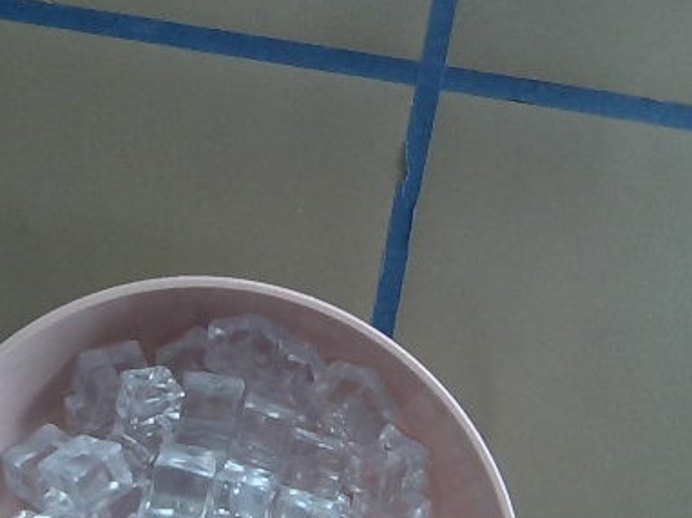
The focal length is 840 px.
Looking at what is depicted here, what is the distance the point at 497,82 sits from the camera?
0.362 meters

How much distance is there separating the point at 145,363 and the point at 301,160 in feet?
0.360

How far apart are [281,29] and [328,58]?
23mm

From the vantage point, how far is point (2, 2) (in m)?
0.356

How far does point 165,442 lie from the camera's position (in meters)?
0.297

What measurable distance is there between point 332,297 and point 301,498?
9.3 cm

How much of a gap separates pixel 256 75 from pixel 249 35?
0.66 inches

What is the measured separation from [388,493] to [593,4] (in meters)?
0.216

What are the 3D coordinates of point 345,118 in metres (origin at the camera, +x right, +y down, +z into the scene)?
(-0.001, -0.059, 0.359)

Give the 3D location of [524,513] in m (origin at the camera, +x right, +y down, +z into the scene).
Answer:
(0.075, 0.108, 0.357)

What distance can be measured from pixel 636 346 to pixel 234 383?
171mm

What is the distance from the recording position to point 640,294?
0.361m

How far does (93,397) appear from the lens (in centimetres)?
30.4

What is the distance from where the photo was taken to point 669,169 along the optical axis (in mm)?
363

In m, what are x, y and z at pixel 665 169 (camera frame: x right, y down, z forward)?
(0.131, -0.036, 0.363)

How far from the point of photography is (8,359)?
259 mm

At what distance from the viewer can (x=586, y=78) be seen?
36.3cm

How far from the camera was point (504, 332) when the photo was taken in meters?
0.359
